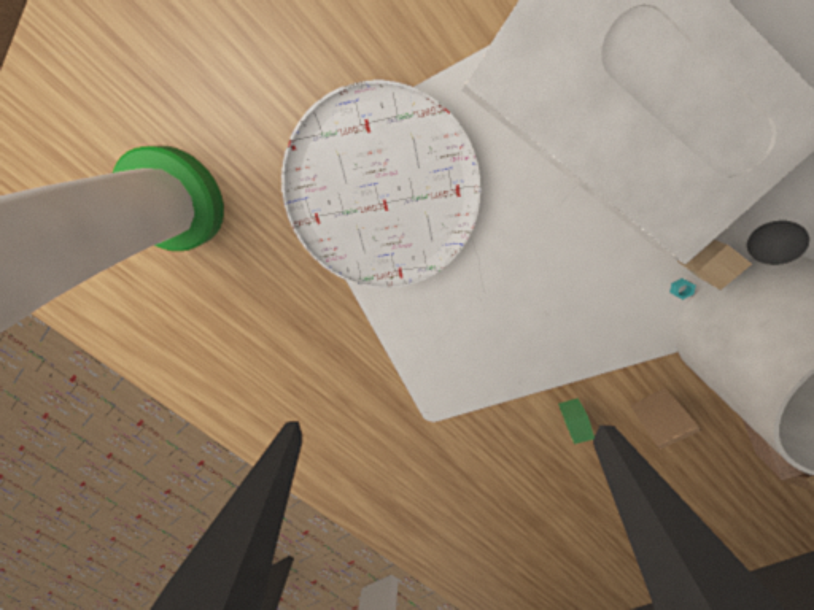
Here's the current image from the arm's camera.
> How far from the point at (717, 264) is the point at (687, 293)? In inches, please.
1.6
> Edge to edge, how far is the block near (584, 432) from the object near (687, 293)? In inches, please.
5.4
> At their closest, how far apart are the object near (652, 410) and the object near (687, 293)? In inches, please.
4.1
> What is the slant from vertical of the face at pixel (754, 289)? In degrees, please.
0
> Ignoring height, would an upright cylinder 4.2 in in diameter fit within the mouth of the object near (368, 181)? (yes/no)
yes
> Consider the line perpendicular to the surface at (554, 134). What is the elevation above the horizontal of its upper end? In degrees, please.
90
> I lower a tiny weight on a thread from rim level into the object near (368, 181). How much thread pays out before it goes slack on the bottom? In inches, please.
0.4
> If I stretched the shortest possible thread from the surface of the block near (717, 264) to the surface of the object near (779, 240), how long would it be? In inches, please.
0.3
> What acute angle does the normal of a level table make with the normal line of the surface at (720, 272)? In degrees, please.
0
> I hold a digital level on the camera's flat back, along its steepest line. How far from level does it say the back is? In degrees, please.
26
